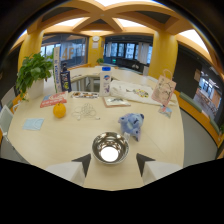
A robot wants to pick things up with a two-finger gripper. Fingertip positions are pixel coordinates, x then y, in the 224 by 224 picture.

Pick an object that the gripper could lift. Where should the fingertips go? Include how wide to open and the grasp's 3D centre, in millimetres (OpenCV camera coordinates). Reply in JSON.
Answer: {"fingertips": [[52, 111], [66, 109]], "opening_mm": 82, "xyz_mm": [-264, -12, 381]}

